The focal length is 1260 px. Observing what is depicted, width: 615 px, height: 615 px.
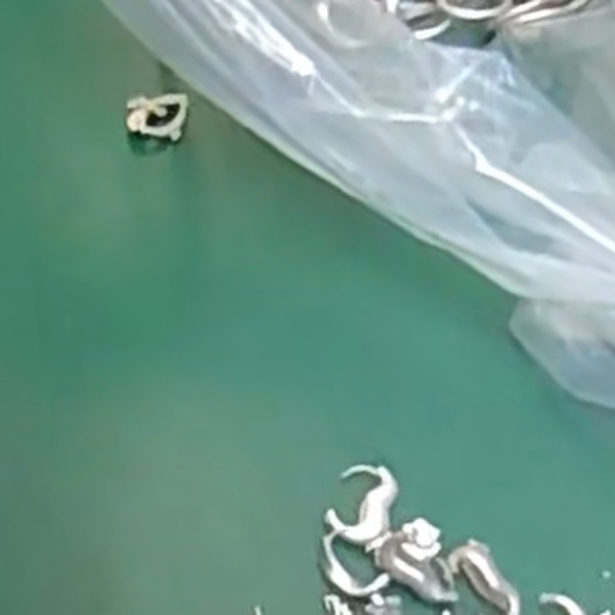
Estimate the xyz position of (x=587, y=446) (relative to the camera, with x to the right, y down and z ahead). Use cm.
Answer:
(6.9, 3.4, 31.3)

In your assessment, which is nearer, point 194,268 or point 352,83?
point 352,83

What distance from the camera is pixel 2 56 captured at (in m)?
0.35

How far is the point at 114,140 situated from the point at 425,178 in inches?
4.12

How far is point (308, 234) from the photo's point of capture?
336 mm

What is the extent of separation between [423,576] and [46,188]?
14.8 centimetres

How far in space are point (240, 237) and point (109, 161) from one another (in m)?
0.04

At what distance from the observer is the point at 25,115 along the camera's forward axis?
35.0cm

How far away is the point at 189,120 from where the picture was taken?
0.34 metres

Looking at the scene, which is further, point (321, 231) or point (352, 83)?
point (321, 231)

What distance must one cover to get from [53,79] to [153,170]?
0.04m

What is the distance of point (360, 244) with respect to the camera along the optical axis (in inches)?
13.09

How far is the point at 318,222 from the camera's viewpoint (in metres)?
0.34

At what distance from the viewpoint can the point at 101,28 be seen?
0.36m

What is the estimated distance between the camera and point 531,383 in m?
0.32

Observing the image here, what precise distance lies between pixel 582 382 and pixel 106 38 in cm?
16.3

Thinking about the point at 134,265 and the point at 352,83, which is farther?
the point at 134,265

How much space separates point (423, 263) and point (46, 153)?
0.359 ft

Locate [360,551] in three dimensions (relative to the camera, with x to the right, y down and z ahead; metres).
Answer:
(0.012, 0.056, 0.290)

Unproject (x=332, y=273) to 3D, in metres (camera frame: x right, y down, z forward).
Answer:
(0.007, -0.009, 0.332)

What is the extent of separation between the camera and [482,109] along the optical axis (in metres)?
0.31
